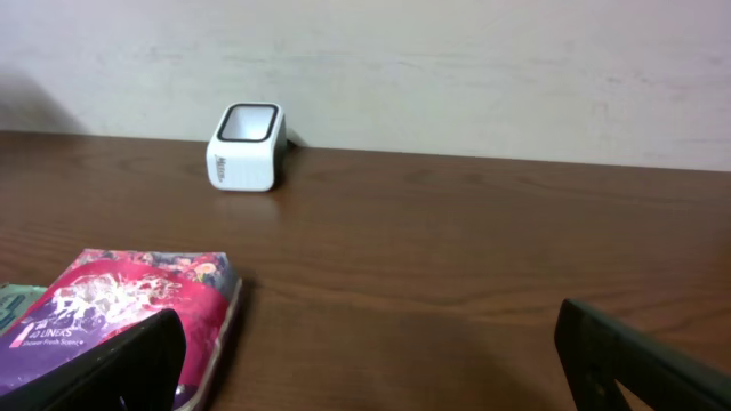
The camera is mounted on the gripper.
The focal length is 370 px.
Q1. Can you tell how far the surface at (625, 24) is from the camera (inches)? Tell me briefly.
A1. 19.4 in or so.

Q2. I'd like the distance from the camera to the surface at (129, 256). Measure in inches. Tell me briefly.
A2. Its depth is about 11.5 in.

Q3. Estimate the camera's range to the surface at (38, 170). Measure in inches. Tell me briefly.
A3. 21.6 in.

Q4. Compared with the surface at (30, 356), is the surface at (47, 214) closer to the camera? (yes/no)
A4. No.

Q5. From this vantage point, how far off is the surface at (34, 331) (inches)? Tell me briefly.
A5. That's 8.8 in.

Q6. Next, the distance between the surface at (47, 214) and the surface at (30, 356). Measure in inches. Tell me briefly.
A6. My estimate is 12.3 in.

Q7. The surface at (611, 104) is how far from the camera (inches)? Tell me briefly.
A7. 21.4 in or so.

